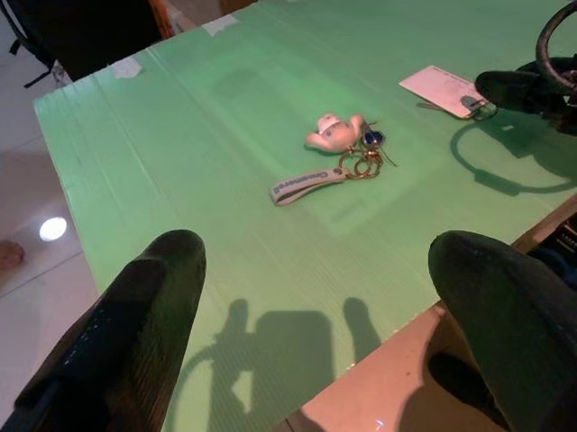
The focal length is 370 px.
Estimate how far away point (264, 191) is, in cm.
31.6
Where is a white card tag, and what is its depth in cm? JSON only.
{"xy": [453, 94], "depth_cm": 36.4}
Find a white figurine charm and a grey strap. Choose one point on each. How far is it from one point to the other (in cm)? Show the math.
White figurine charm: at (337, 135), depth ≈ 31.5 cm
Grey strap: at (287, 191), depth ≈ 29.5 cm
Offset across the image ≈ 6.6 cm
Depth offset = 31.5 - 29.5 = 2.0 cm
Distance = √(offset across the image² + depth offset²) = √(6.6² + 2.0²) = 6.9 cm
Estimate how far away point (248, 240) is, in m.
0.288
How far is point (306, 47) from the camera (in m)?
0.443
